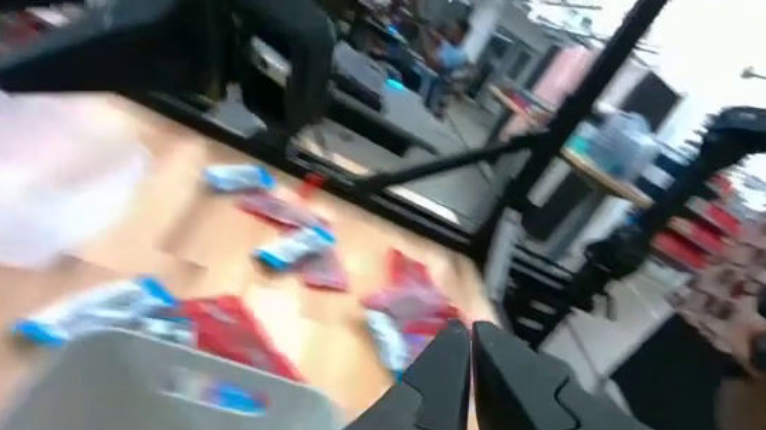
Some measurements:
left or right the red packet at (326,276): left
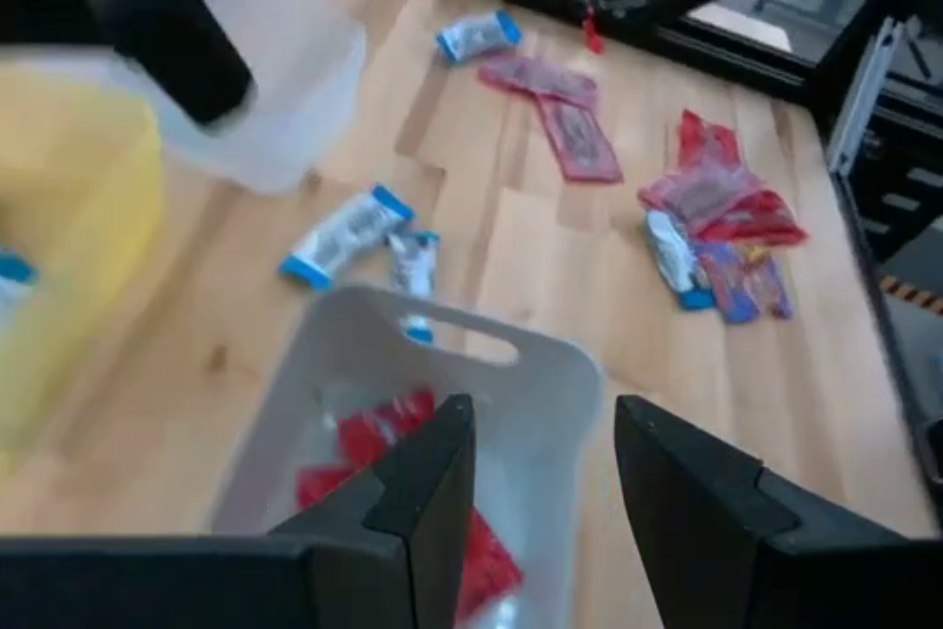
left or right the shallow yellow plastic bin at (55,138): left
